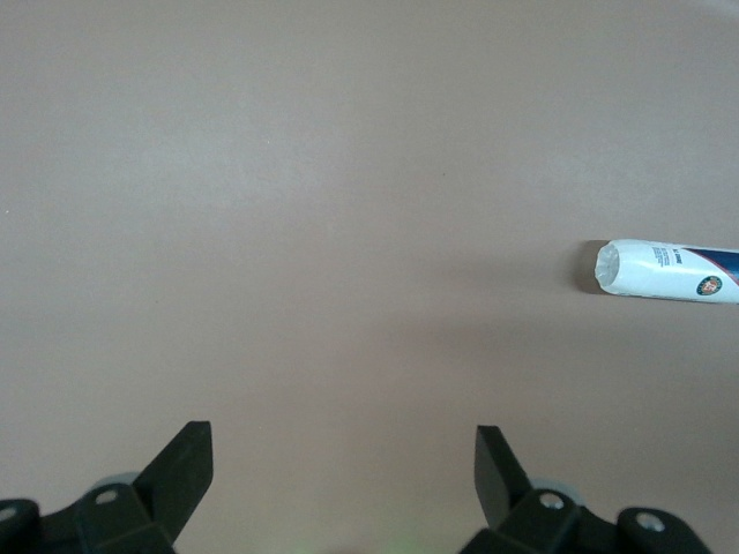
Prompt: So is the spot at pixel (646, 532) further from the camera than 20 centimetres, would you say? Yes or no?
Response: No

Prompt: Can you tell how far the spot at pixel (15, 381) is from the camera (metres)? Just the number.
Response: 0.636

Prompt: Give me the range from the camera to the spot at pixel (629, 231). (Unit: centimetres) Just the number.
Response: 62.7

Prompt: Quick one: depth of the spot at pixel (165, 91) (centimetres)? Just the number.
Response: 58.1

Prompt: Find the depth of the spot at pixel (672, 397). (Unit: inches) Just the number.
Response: 26.3

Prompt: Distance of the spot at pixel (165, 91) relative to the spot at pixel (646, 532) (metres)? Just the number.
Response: 0.662

